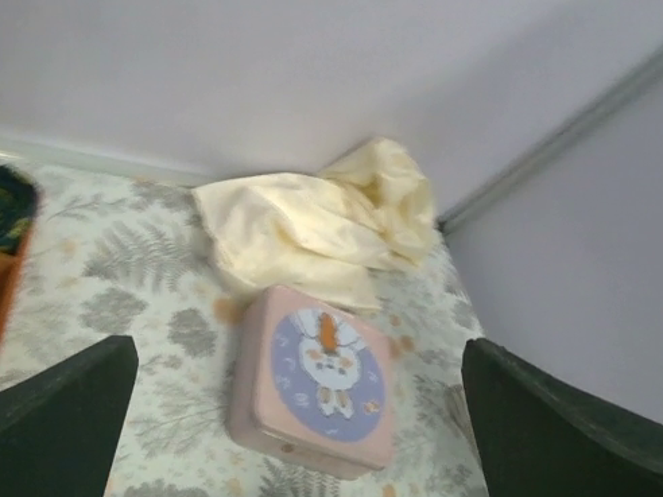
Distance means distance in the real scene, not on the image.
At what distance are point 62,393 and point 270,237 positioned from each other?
0.64 meters

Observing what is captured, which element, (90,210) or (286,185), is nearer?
(90,210)

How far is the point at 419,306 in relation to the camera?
0.94 metres

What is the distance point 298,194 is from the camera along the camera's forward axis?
82.8 cm

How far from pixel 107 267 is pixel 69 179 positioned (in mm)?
120

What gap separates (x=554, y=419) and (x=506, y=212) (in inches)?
40.51

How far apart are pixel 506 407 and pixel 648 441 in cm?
3.7

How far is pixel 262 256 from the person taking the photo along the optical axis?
28.58 inches

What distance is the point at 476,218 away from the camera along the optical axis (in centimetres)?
112.2

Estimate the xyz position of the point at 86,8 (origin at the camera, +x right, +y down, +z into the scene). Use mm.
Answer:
(-231, -226, 542)

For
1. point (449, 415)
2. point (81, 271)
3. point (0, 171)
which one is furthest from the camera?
point (449, 415)

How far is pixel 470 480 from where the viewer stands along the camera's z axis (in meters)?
0.80

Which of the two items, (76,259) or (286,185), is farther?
(286,185)

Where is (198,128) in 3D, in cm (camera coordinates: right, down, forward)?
(-16.8, -15.0, 72.8)

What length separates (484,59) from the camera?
789 millimetres

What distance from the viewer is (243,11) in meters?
0.60

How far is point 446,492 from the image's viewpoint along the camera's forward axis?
753 millimetres

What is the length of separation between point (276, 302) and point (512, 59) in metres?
0.47

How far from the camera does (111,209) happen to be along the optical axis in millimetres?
666

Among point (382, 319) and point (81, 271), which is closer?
point (81, 271)

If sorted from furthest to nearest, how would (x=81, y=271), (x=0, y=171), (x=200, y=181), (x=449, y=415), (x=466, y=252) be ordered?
(x=466, y=252) → (x=449, y=415) → (x=200, y=181) → (x=81, y=271) → (x=0, y=171)

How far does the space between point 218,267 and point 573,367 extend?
625 mm

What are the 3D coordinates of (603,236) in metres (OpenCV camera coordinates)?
(0.435, -0.019, 0.947)
